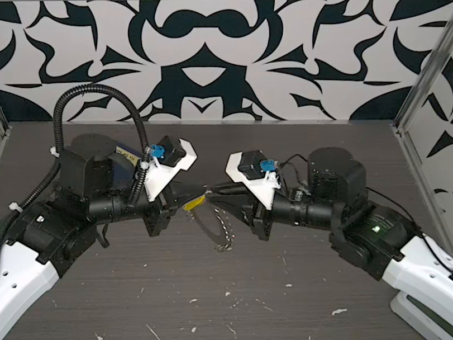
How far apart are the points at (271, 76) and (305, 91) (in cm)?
11.7
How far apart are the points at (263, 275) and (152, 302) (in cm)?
25.1
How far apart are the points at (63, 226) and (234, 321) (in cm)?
51.6
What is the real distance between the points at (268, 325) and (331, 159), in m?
0.477
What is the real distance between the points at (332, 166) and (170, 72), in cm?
69.7
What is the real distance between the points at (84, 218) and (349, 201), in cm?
33.4
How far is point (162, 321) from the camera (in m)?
0.877
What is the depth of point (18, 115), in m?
1.274
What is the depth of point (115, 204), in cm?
57.2
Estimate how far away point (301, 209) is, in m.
0.589
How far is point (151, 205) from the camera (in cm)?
59.4
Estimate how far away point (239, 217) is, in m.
0.655
